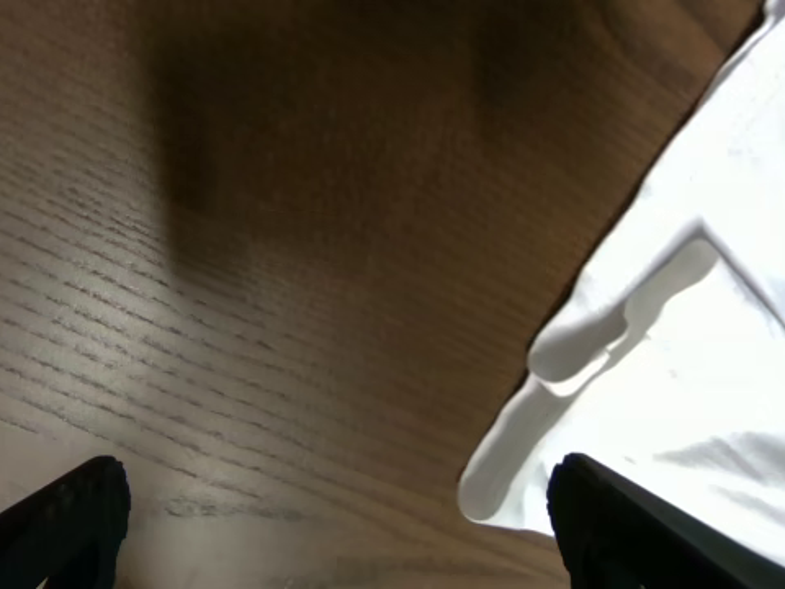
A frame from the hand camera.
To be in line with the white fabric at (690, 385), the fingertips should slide 5.4 inches right.
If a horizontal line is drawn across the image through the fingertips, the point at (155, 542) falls below it.
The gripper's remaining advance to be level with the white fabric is 3.8 inches.
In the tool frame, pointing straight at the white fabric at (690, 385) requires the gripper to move down.
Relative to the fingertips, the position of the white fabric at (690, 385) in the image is higher.
